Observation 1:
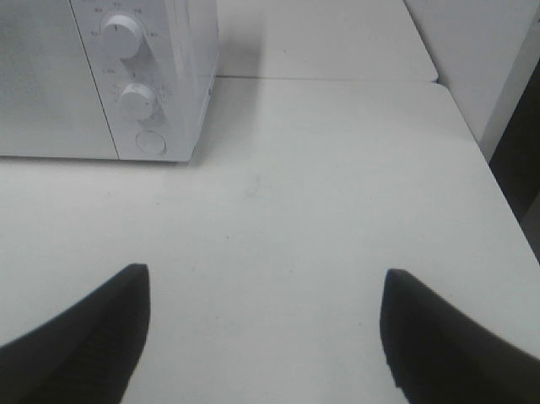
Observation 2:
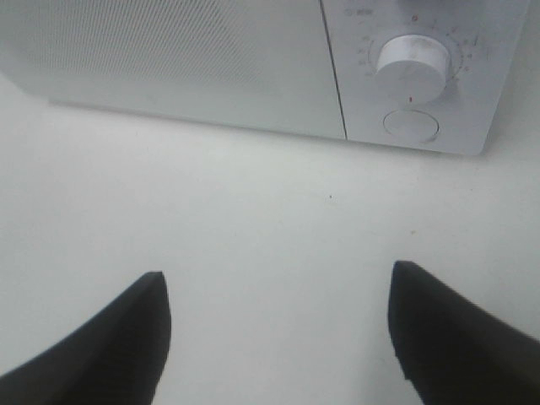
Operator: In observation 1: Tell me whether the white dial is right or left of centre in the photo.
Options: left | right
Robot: left
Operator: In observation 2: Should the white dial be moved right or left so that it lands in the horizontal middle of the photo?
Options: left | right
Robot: left
